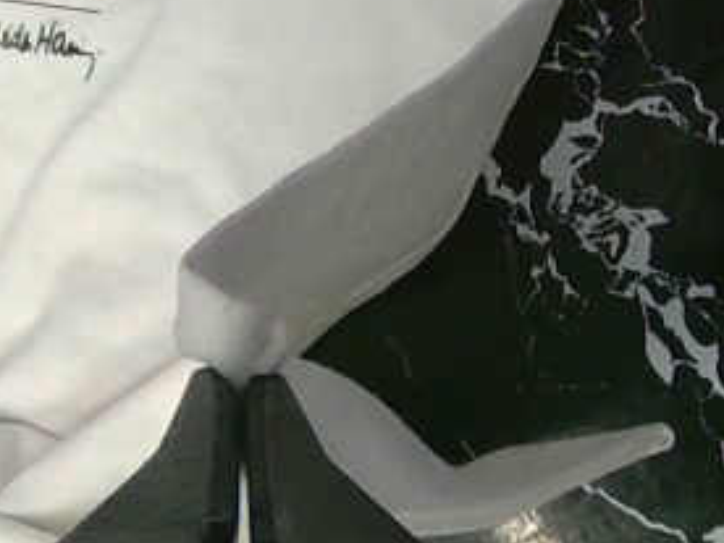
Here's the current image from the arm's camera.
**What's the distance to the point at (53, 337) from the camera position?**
~42.1 centimetres

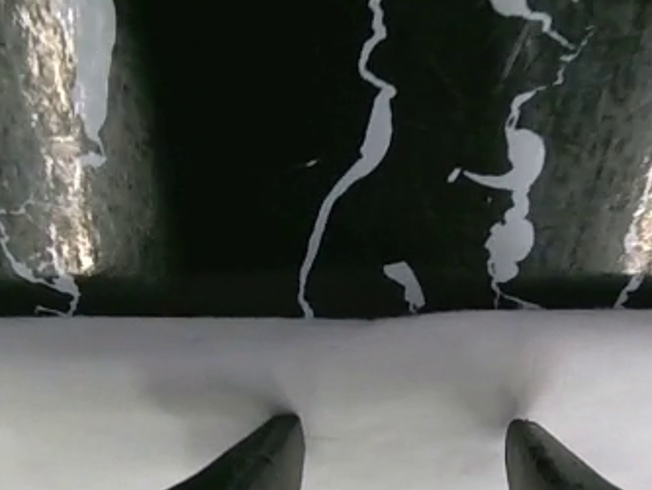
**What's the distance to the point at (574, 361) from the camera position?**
~14.5 centimetres

